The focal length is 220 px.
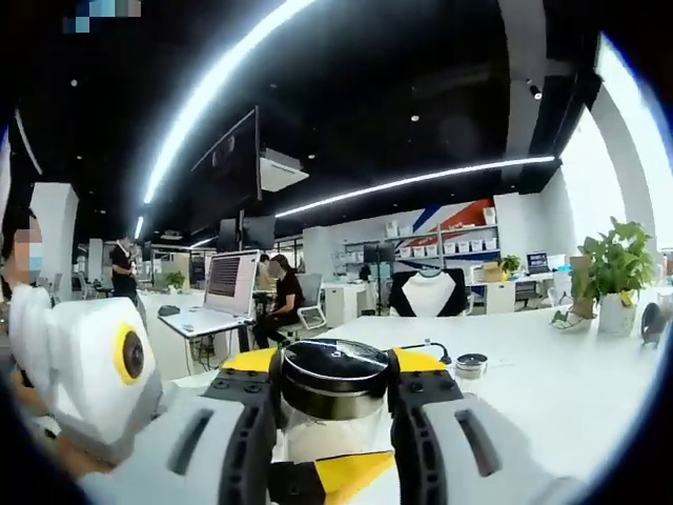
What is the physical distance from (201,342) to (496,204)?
593.2cm

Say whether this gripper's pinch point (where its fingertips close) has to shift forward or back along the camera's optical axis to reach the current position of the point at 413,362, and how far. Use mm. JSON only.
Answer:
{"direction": "back", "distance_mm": 40}

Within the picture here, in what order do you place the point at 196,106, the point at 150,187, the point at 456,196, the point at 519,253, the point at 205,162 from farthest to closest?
the point at 456,196 > the point at 519,253 > the point at 150,187 > the point at 196,106 > the point at 205,162

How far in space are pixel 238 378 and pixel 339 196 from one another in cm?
443.5

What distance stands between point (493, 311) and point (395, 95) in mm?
2823

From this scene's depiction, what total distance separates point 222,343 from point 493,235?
5.224 m

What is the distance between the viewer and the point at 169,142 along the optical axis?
1853mm

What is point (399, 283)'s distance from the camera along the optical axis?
1.301 metres

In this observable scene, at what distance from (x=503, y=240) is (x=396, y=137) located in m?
3.217

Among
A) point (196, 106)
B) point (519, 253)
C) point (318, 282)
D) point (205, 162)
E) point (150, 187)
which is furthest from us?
point (519, 253)

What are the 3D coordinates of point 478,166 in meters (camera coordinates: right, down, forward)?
(2.354, -1.378, 2.847)

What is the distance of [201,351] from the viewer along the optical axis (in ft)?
6.460

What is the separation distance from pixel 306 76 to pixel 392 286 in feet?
7.112

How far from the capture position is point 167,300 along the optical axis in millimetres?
1797

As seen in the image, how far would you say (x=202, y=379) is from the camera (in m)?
0.423

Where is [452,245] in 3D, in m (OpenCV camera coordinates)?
(2.649, -0.129, 4.452)

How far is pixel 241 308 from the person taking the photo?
70.6 cm

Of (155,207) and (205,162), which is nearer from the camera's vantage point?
(205,162)

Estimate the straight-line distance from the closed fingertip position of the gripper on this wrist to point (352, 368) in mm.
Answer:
37

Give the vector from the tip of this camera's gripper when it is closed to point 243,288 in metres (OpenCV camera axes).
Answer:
(-0.332, 0.077, 0.601)

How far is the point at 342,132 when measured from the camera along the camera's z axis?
107.91 inches

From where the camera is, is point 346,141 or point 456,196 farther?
point 456,196

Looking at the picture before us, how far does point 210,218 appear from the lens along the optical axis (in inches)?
30.87

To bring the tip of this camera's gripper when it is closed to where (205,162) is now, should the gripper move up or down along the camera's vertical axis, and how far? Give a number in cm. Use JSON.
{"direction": "up", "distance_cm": 45.5}

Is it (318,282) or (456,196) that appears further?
(456,196)

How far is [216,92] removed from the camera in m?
1.704

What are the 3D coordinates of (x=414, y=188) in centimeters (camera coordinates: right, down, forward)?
(186.6, -144.9, 474.9)
